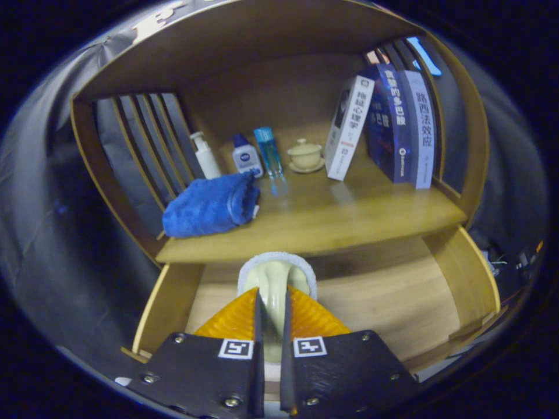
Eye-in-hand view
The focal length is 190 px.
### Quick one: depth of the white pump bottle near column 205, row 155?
Roughly 42.7 centimetres.

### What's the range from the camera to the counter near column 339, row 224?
Roughly 26.2 centimetres.

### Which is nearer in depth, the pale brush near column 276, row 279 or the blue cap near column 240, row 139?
The pale brush.

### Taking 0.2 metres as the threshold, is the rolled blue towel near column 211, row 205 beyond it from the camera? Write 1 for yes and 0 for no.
1

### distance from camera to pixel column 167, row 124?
Roughly 35.5 centimetres.

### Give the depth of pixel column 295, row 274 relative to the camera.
Roughly 15.1 centimetres.

